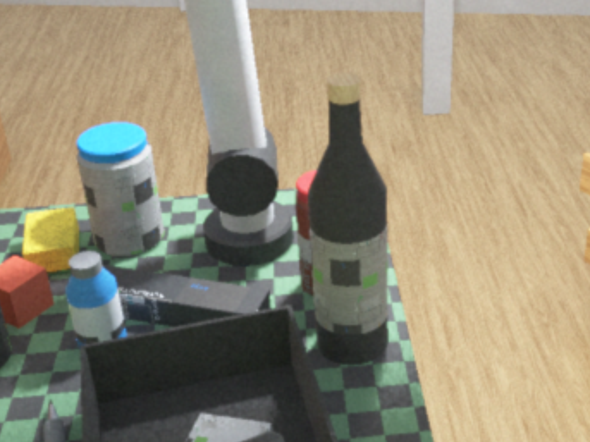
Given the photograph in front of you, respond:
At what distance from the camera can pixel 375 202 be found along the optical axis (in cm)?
82.8

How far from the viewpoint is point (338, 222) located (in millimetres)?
830

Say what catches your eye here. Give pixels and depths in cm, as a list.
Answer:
- sponge [52, 239]: 108.3 cm
- box [181, 298]: 97.8 cm

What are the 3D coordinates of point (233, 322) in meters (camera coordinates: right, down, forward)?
(-0.058, 0.098, 0.882)

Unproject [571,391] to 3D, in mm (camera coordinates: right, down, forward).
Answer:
(593, 364, 1884)

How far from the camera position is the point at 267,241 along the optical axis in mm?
1065

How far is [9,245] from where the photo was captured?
1.153 metres

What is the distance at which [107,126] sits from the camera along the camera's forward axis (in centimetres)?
109.1

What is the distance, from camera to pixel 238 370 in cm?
91.5

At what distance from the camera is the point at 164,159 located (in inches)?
113.02

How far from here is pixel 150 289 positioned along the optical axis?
995 mm
